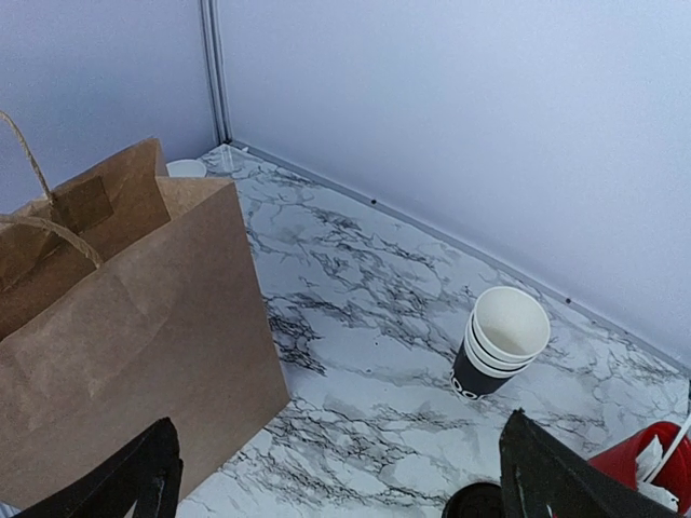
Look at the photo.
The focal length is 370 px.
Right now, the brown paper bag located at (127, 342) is 156 millimeters from the gripper tips.
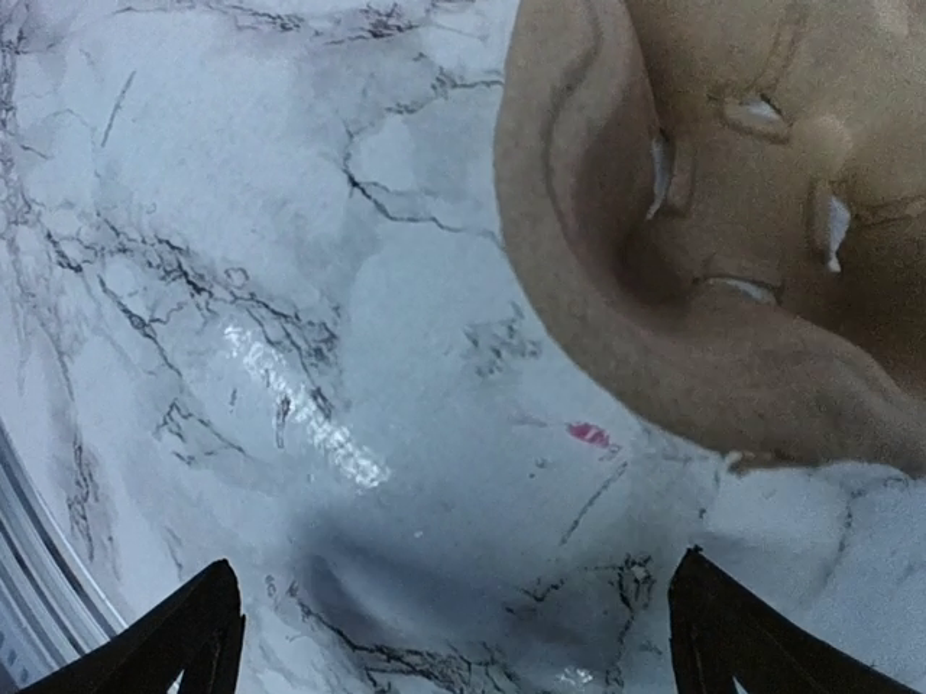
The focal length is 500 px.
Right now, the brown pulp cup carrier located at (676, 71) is 125 millimeters from the gripper tips.
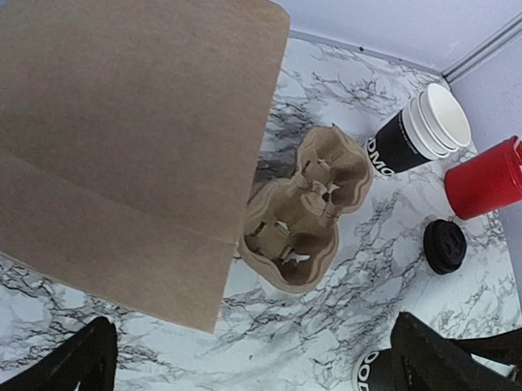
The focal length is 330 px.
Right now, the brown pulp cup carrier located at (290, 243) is 264 millimeters from the gripper tips.
